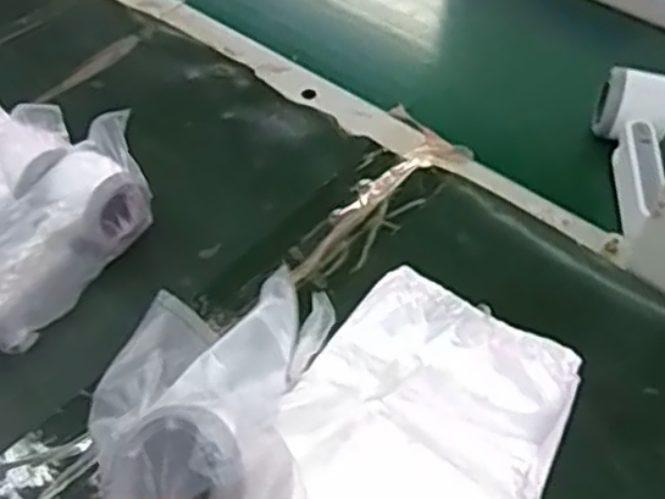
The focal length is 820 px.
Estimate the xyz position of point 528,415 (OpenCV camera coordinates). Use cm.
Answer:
(11.3, 9.5, 47.3)

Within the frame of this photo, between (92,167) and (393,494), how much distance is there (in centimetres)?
31.2

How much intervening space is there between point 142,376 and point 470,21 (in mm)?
2051

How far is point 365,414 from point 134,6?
0.54m

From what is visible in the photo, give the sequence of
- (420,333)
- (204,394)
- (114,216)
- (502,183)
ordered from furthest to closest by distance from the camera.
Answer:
(502,183), (114,216), (420,333), (204,394)

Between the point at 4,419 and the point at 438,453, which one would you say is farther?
the point at 4,419

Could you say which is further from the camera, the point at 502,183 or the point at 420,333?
the point at 502,183

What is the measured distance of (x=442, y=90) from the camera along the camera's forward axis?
2346 millimetres

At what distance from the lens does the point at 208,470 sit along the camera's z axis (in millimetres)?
304

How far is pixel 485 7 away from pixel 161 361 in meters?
2.03

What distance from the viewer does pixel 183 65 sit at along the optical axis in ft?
2.46

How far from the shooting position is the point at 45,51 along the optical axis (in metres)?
0.78

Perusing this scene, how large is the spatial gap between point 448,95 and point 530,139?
0.931ft

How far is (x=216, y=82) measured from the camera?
28.95 inches

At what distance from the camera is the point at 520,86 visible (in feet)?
7.20

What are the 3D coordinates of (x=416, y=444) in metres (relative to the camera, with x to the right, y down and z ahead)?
(0.048, 0.110, 0.464)

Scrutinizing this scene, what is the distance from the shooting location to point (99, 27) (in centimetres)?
79.7

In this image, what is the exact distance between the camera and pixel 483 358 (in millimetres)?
498

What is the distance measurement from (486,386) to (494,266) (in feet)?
0.40

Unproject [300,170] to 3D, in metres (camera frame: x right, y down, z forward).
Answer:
(-0.026, -0.064, 0.671)

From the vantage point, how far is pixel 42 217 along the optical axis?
55.1 centimetres

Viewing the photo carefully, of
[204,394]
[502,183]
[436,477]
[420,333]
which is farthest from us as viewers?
[502,183]

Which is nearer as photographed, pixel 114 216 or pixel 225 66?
pixel 114 216
